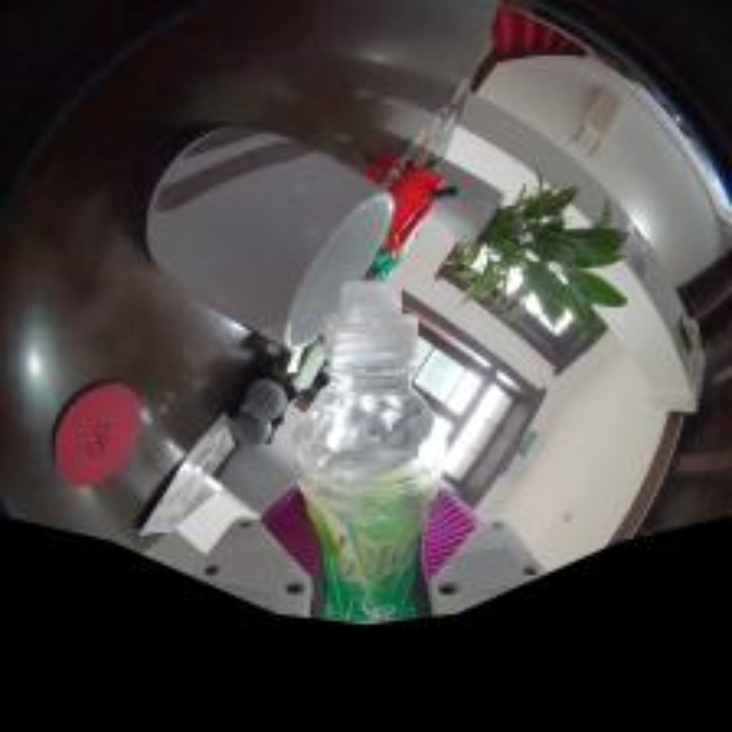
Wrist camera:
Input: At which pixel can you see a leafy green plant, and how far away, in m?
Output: (x=540, y=253), 0.44 m
